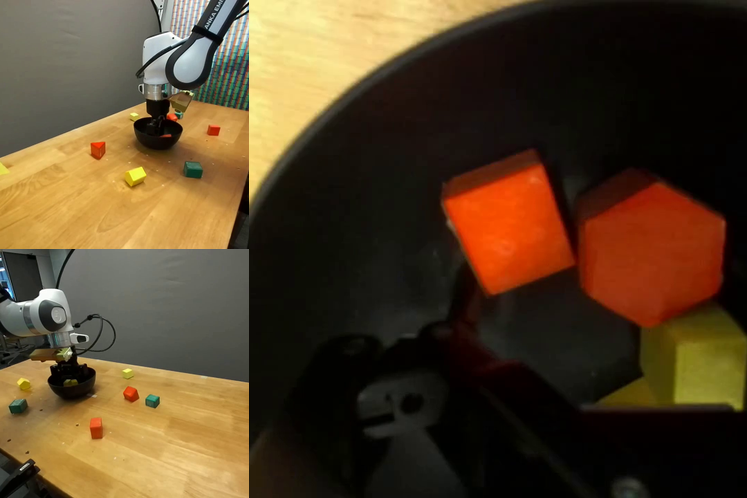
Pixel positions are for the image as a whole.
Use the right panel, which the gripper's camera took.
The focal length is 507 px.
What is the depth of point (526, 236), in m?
0.138
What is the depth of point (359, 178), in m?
0.116
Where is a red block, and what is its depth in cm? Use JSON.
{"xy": [653, 252], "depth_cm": 13.2}
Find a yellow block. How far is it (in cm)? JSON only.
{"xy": [710, 359], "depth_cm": 13.2}
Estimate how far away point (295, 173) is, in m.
0.098
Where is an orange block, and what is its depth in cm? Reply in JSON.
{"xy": [510, 224], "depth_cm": 13.5}
